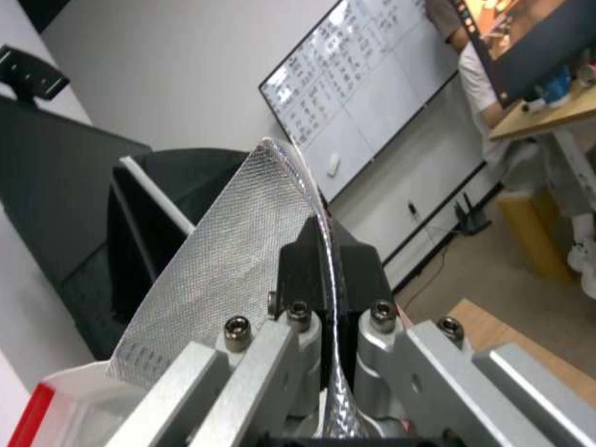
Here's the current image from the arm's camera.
**please estimate depth for the surface at [197, 32]
Round it. Tell me briefly.**
Roughly 2.5 m from the viewpoint.

**How far does the camera sit from the surface at [395, 186]? Round it. Answer in a sentence.**
That's 2.8 m.

**Work out how far the surface at [360, 135] is from the camera's viewpoint. Round it. Answer in a sentence.**
It's about 2.4 m away.

**I want to know how far the surface at [456, 129] is from the surface at [489, 92]. Round it. Answer in a sentence.**
The distance is about 1.4 m.

**How far away from the viewer does the surface at [489, 92] sit? Round it. Answer in a sentence.**
That's 1.5 m.

**Which object lies further away from the lens, the surface at [65, 278] or the surface at [407, 20]? Answer in a sentence.**
I think the surface at [407, 20].

**I want to know how far the surface at [456, 129] is from the camera. Round it. Answer in a sentence.**
I'd estimate 2.8 m.

